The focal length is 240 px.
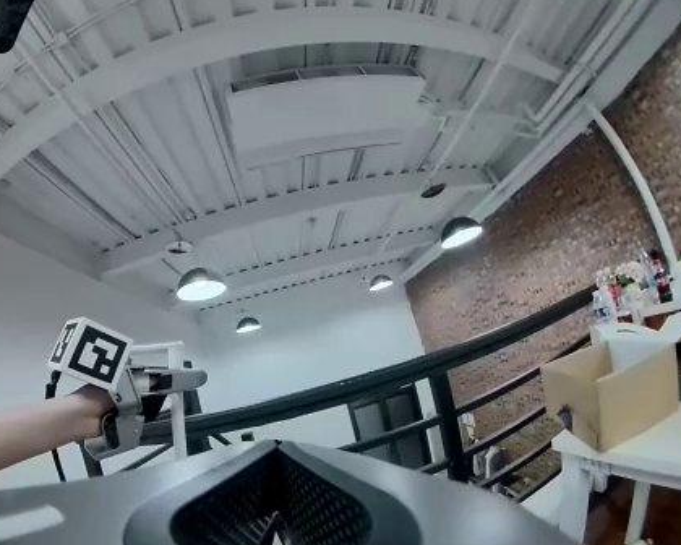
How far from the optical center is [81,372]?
0.487ft

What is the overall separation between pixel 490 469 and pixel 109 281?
719.2 cm

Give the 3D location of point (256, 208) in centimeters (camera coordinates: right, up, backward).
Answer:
(-96.0, 78.7, -281.0)

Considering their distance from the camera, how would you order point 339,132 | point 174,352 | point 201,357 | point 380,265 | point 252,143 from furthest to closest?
point 380,265, point 201,357, point 339,132, point 252,143, point 174,352

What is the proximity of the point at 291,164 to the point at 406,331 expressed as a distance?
5207mm

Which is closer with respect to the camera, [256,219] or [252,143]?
[252,143]

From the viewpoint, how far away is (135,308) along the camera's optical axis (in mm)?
2856

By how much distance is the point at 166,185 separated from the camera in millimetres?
2046

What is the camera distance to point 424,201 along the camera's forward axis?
14.121ft

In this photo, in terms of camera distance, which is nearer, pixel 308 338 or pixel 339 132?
pixel 339 132

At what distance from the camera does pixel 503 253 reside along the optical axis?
383.7 cm

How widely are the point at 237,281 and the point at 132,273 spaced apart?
6.289ft

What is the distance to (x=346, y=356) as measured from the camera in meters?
5.842

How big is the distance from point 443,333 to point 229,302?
529.5 cm

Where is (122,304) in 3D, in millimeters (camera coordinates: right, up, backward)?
(-3009, -326, -2562)

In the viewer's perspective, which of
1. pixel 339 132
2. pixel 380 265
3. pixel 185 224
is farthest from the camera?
pixel 380 265

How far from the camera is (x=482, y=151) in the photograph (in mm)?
3355

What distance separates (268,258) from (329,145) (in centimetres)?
278.5

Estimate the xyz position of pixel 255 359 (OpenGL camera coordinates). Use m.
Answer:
(-2.014, -2.070, -5.370)

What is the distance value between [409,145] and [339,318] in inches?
169.00

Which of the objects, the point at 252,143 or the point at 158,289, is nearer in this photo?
the point at 252,143

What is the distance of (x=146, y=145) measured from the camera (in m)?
1.583

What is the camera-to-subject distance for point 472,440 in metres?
4.585
